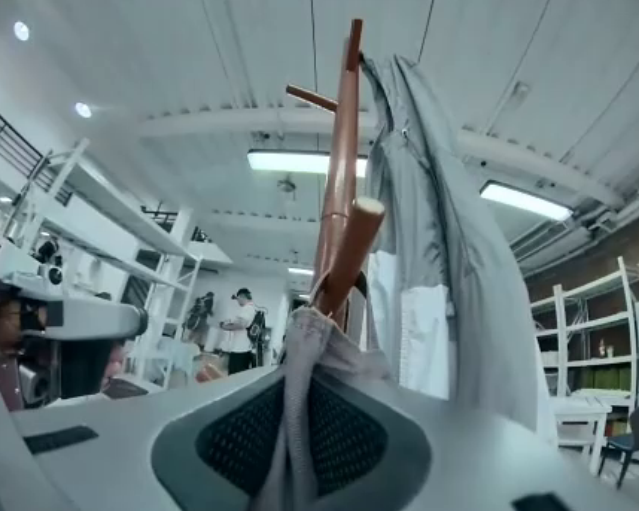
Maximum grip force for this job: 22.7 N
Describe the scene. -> A brown coat stand with pegs rises in the middle, with a grey garment hanging on it and a strip of fabric looped over a lower peg. Behind it is a bright indoor space with white shelving on both sides and lights on the ceiling. A person in a cap and a light top stands in the background.
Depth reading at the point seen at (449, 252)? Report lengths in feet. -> 0.5 feet.
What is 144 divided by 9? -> 144 divided by 9 is 16.
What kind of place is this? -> It is a bright indoor room with a white ceiling and shelving, like a workshop or studio.
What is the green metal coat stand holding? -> The stand is brown, and it holds a grey garment.
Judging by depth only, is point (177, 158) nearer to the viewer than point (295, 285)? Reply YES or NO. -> YES.
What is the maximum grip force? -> 22.7 N
